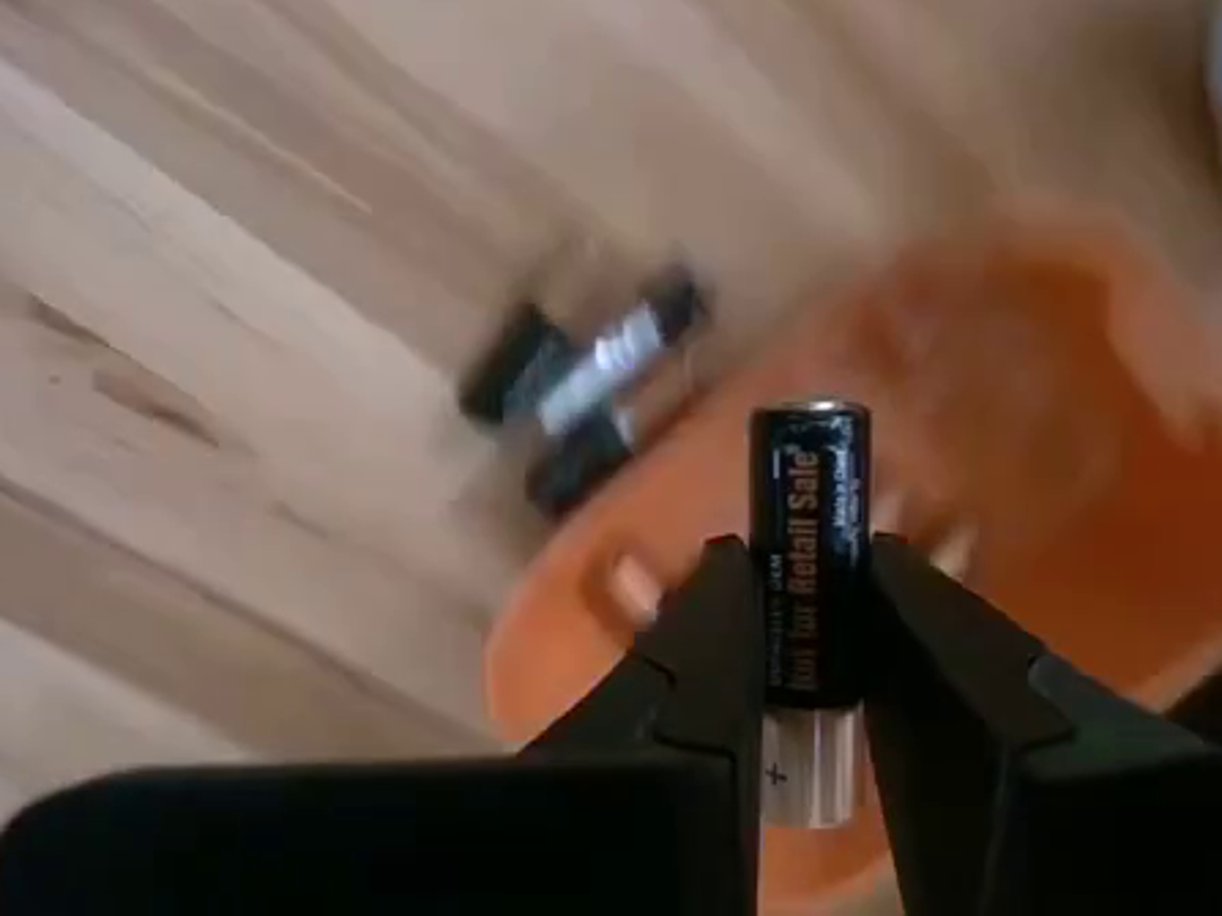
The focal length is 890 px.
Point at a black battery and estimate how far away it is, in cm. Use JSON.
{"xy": [810, 436], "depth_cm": 9.3}
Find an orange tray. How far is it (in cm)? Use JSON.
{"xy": [1015, 345], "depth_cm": 21.7}
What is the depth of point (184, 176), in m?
0.198
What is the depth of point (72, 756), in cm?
25.1
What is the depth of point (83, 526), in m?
0.227
